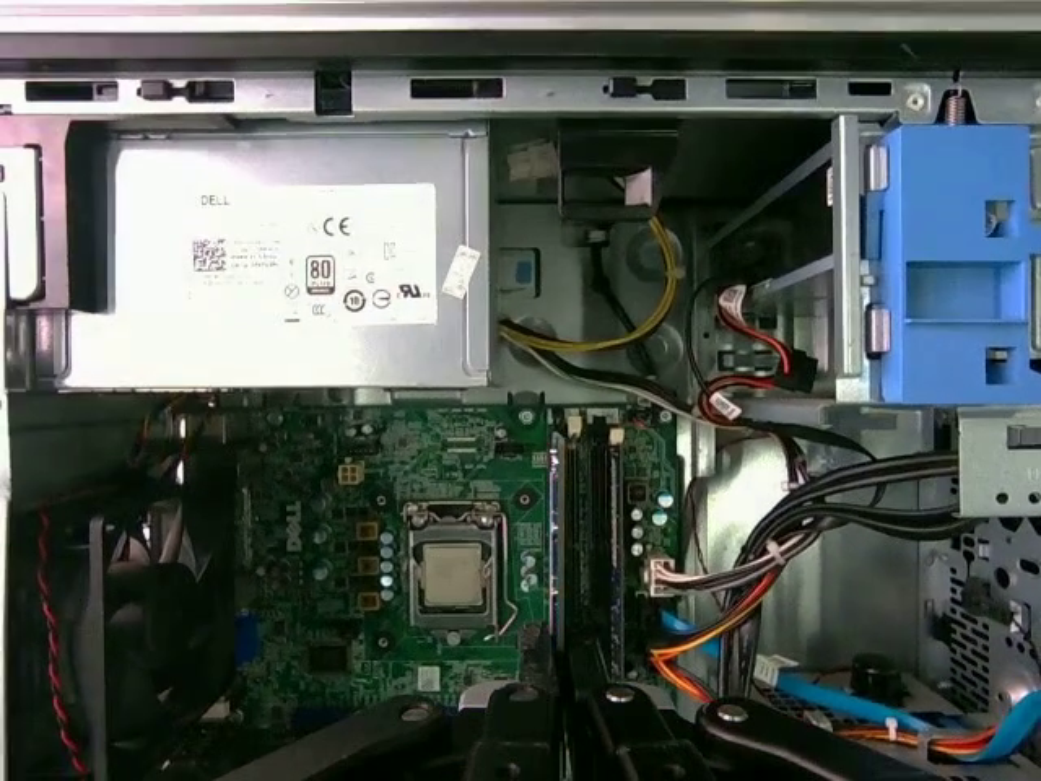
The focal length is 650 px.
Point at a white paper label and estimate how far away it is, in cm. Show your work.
Location: (319, 256)
Endpoints: (186, 257), (435, 253)
Size in the image = √((435 - 186)² + (257 - 253)²) = 249 px
Real size ≈ 7.6 cm
Distance from the camera = focal length × real size / size in the image = 650 × 7.6 / 249 = 19.8 cm
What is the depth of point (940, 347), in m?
0.184
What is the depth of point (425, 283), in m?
0.196
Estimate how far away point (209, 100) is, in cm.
18.6
